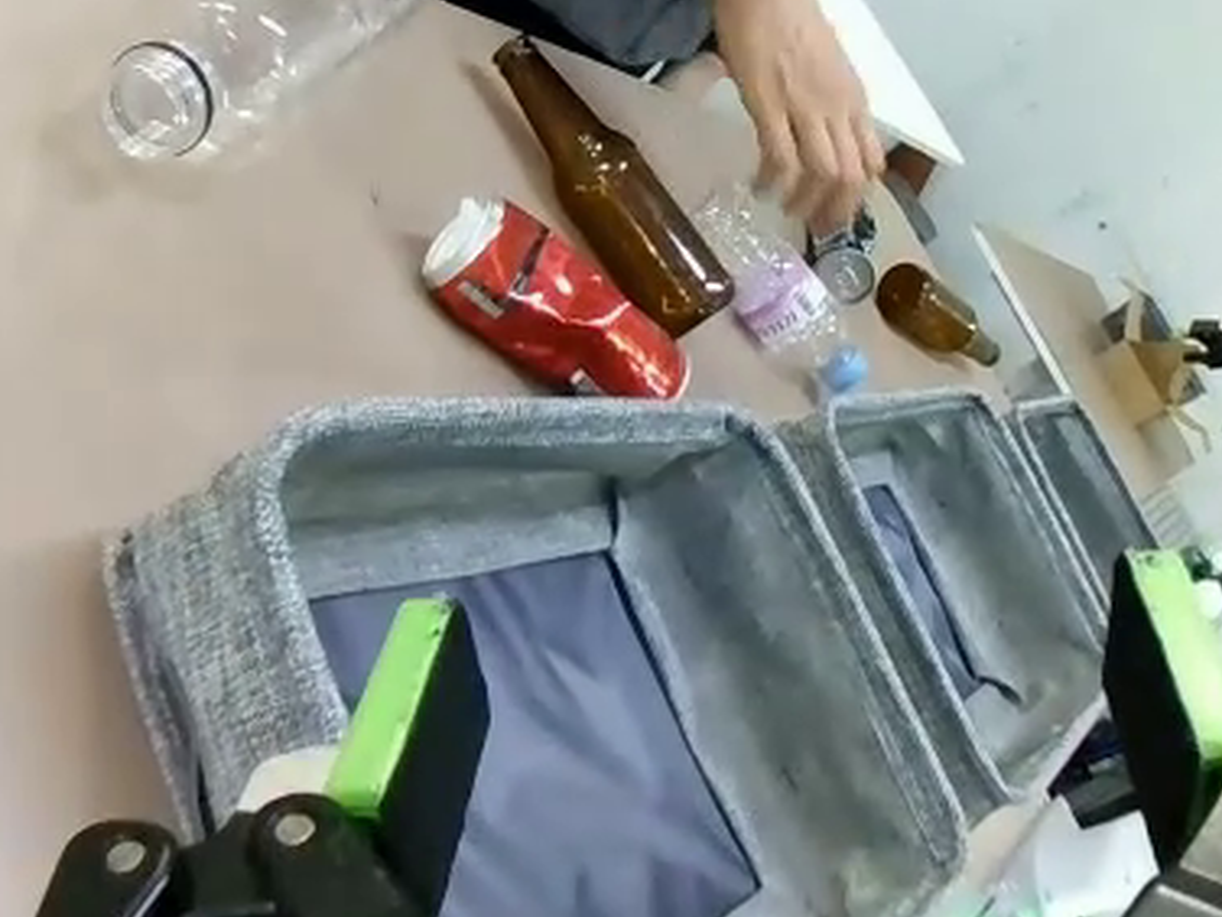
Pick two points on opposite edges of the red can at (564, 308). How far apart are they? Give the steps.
Real size ~ 5.6 cm
Edges: (522, 365), (596, 266)
Size in the image = sqrt((596 - 522)**2 + (365 - 266)**2) = 124 px
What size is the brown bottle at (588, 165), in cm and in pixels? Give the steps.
Real size ~ 19.7 cm
Edges: (501, 46), (704, 321)
Size in the image = sqrt((704 - 501)**2 + (321 - 46)**2) = 342 px
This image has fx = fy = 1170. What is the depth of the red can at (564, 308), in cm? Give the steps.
Depth = focal length * real size / size in the image = 1170 * 5.6 / 124 = 52.8 cm
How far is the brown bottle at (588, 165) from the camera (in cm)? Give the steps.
Depth = focal length * real size / size in the image = 1170 * 19.7 / 342 = 67.4 cm
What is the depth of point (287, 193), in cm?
46.6
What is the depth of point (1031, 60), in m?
4.15
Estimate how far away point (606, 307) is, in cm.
53.1
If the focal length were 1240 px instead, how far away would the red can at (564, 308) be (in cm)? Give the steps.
Depth = focal length * real size / size in the image = 1240 * 5.6 / 124 = 56.0 cm
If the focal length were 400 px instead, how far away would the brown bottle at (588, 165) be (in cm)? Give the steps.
Depth = focal length * real size / size in the image = 400 * 19.7 / 342 = 23.0 cm
